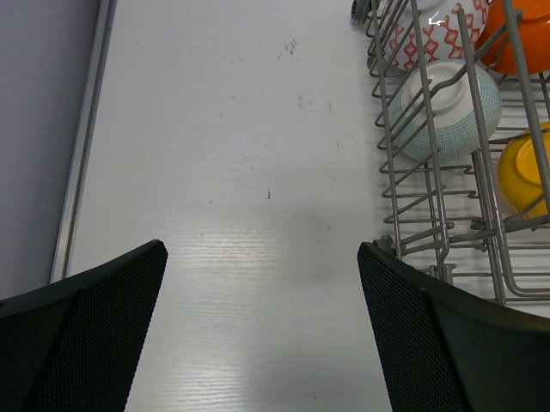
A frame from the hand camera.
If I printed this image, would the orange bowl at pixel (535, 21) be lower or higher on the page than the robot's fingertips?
higher
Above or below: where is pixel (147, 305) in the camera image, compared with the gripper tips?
below
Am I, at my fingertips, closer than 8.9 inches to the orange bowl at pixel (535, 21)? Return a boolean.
false
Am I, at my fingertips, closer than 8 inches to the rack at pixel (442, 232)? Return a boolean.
true
